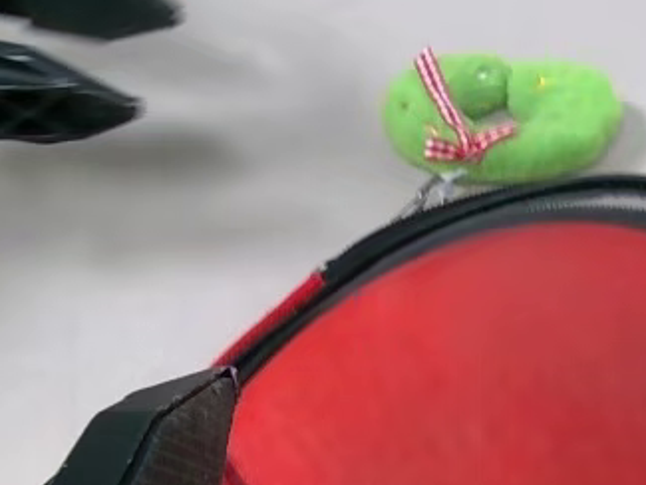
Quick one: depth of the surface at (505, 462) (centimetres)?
Its depth is about 17.8 centimetres.

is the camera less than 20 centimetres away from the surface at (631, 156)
no

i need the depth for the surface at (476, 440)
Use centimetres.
The depth is 18.3 centimetres.

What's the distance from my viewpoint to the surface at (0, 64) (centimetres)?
Around 22.3 centimetres.

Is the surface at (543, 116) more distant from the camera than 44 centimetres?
no

